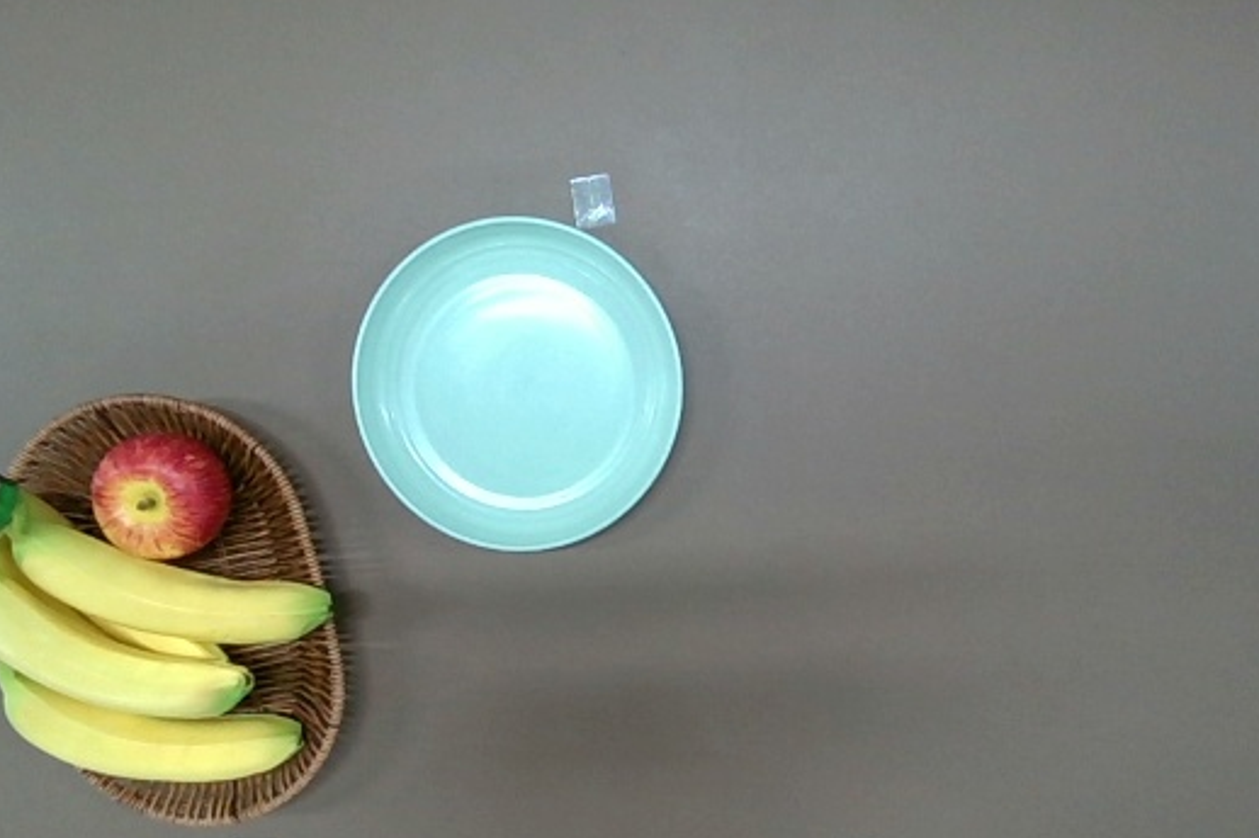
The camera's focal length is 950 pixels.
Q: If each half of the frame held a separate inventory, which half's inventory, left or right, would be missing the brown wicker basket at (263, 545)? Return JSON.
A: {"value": "right"}
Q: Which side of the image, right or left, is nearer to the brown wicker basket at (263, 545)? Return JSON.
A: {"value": "left"}
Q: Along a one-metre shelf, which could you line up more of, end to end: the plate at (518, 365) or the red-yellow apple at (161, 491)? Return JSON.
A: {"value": "the red-yellow apple"}
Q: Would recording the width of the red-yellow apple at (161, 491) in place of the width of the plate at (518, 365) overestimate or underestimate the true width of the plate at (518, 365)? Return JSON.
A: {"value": "underestimate"}
